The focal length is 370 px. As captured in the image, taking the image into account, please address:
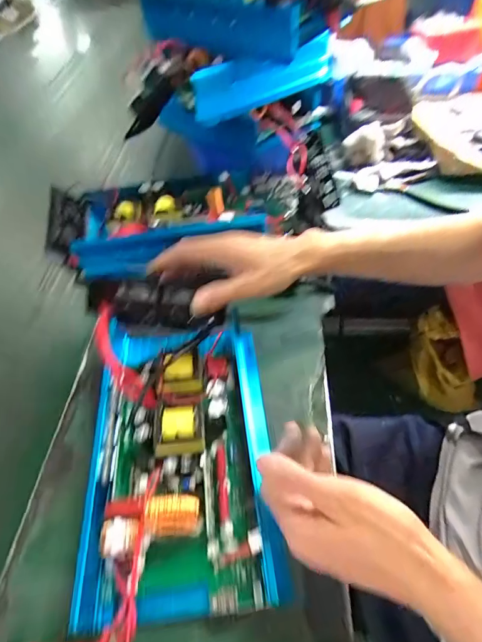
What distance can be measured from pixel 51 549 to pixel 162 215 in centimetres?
41.3

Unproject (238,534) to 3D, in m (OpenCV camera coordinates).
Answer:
(-0.002, 0.175, 0.304)

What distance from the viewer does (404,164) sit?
2.041ft

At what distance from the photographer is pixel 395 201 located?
0.60 meters

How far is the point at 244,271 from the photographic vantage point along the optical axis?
360 mm

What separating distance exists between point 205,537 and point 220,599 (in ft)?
0.14

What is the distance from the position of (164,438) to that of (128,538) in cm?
8.0

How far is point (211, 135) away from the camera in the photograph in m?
0.51

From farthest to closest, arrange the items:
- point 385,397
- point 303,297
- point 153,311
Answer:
point 385,397 > point 303,297 > point 153,311

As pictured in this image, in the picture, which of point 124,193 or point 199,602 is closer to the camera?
point 199,602

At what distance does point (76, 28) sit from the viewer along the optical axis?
3.503 feet

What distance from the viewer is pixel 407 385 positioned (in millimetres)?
1178

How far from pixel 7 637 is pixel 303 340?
0.37 m

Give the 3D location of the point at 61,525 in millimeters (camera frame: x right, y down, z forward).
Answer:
(-160, 182, 329)

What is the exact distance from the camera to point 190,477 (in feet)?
1.06

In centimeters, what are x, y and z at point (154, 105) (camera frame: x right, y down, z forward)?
(-12.6, -31.5, 54.1)

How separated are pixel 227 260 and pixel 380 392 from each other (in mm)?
986

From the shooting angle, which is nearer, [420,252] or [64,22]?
[420,252]

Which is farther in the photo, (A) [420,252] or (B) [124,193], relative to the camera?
(B) [124,193]

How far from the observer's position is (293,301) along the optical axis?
19.18 inches

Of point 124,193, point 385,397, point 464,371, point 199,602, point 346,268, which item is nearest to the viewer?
point 199,602

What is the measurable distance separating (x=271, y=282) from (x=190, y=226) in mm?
187

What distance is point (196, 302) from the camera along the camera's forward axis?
0.35 metres
